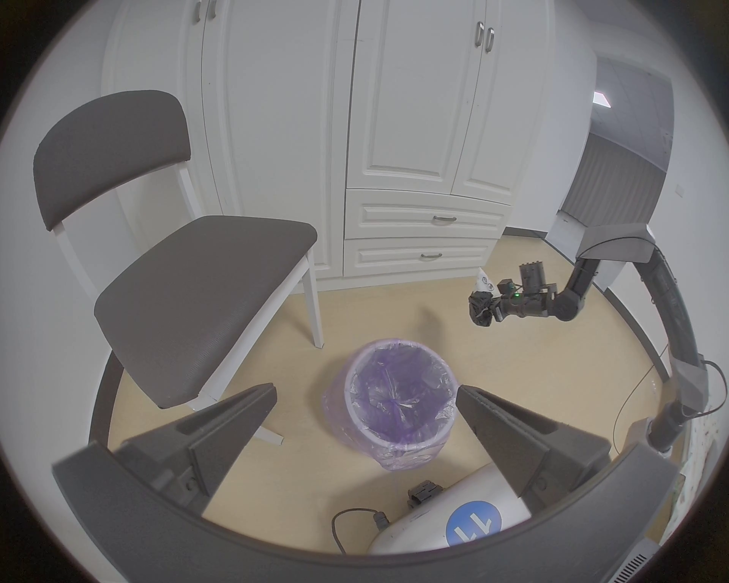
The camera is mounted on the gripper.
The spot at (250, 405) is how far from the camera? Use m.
0.069 m or so.
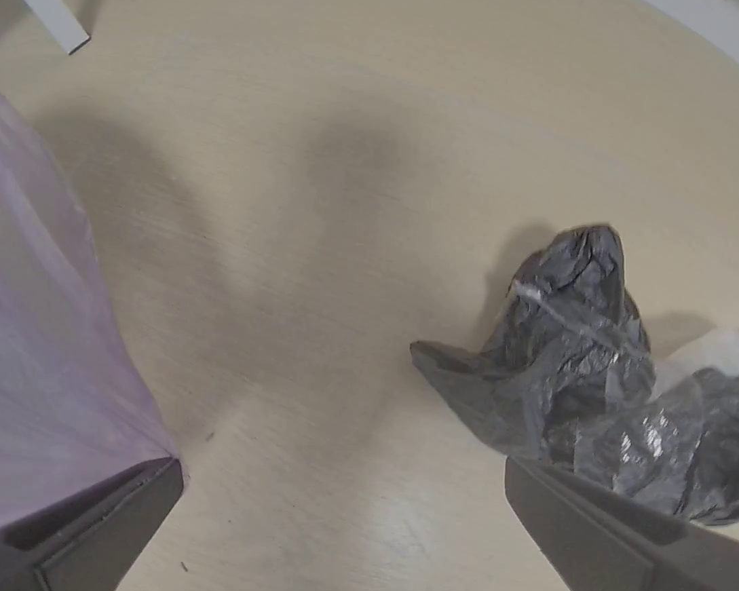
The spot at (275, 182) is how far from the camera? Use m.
0.182 m or so.
